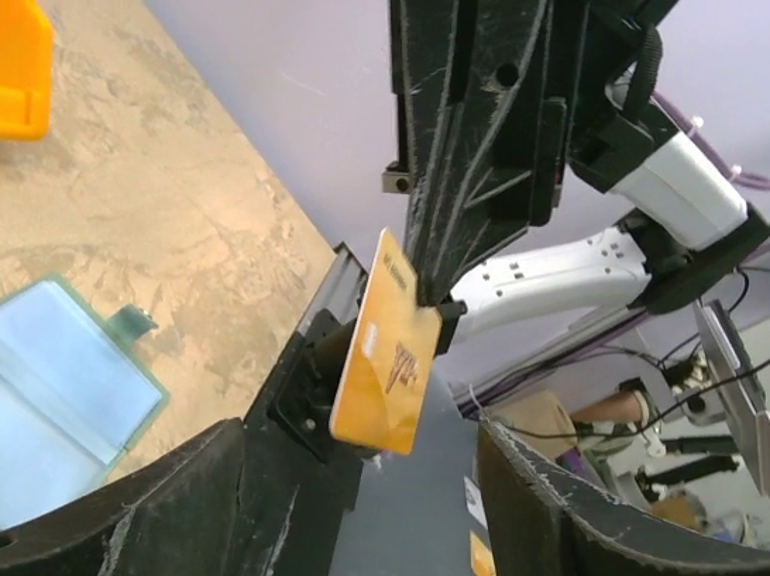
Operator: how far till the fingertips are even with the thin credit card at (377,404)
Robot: About 1.2 cm, forward only.
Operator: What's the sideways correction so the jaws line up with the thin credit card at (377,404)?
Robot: Maybe 0.5 cm to the right.
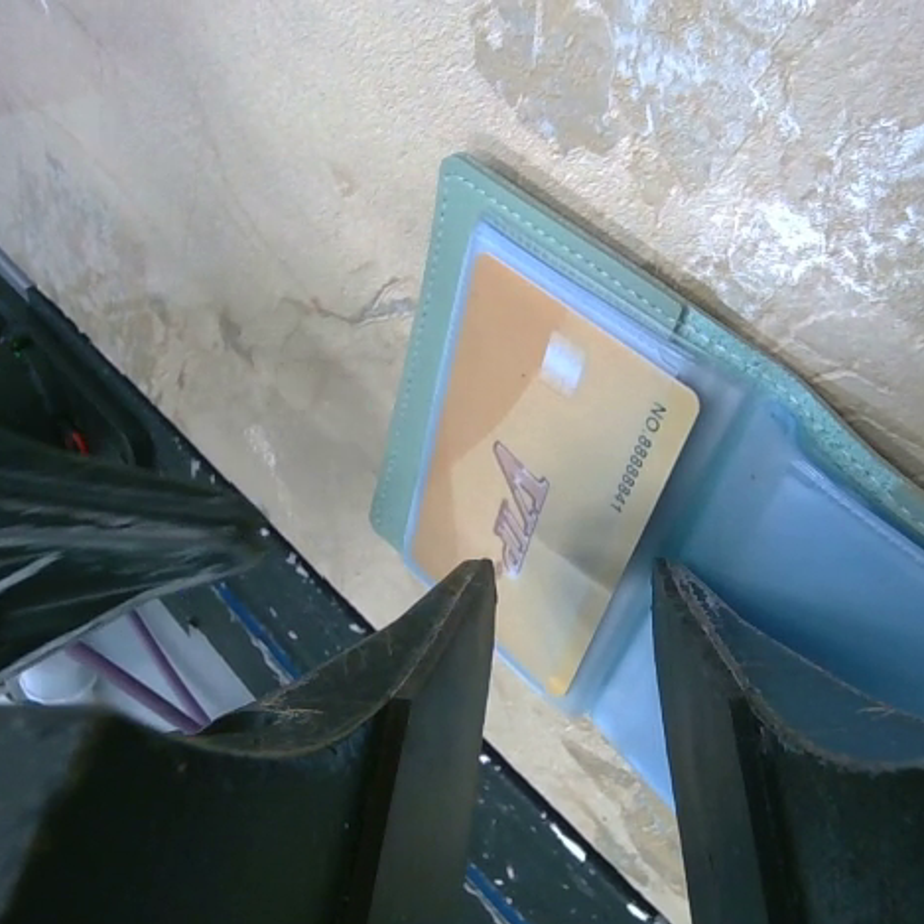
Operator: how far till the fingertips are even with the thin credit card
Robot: About 2.1 cm, forward only.
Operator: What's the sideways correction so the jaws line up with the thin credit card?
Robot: Maybe 0.1 cm to the left.
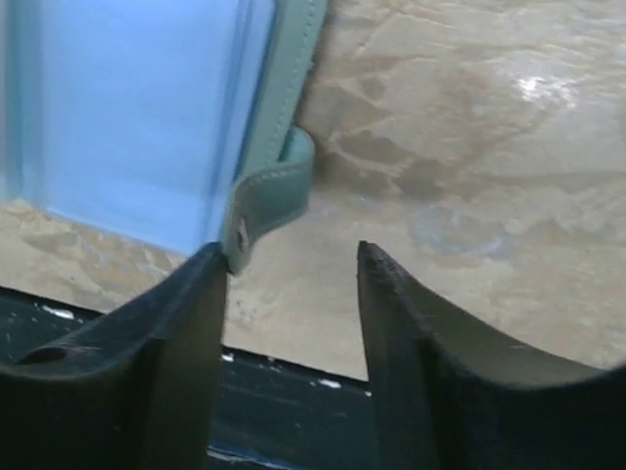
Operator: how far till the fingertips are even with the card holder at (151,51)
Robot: About 3.9 cm, forward only.
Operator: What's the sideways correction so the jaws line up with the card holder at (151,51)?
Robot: Maybe 3.7 cm to the left.
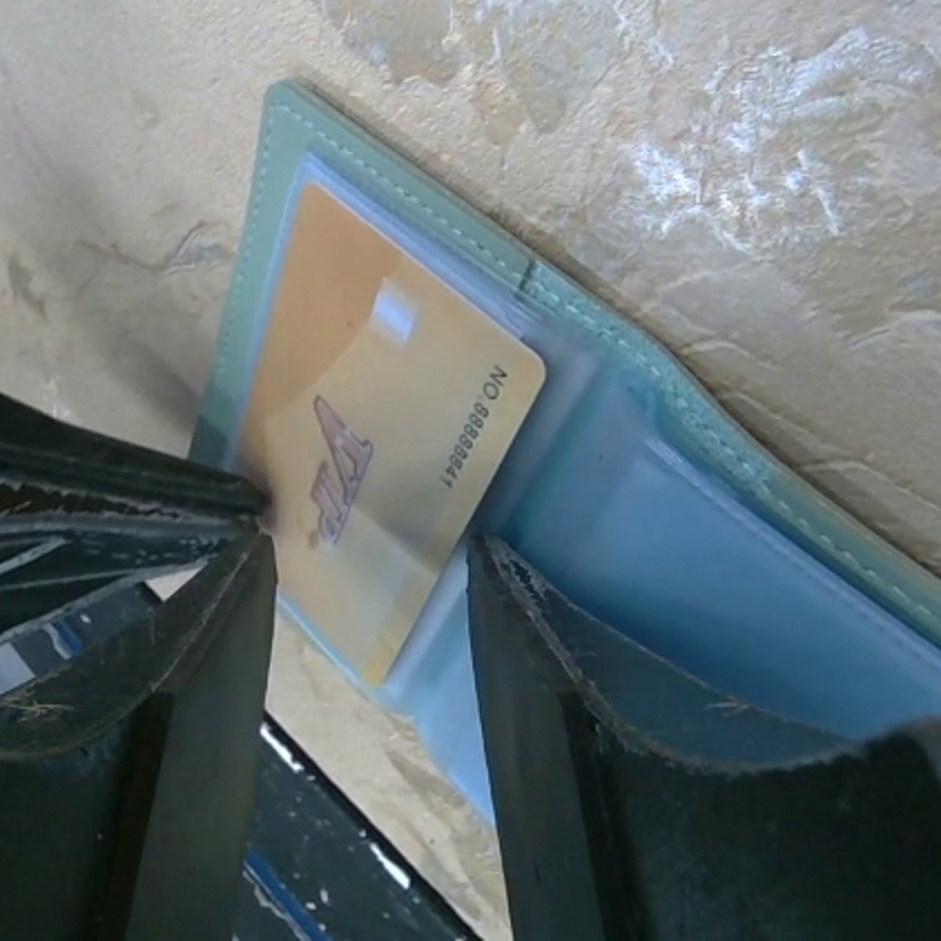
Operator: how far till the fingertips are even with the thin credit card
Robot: About 1.9 cm, forward only.
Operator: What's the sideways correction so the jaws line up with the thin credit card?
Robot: Maybe 0.4 cm to the right.
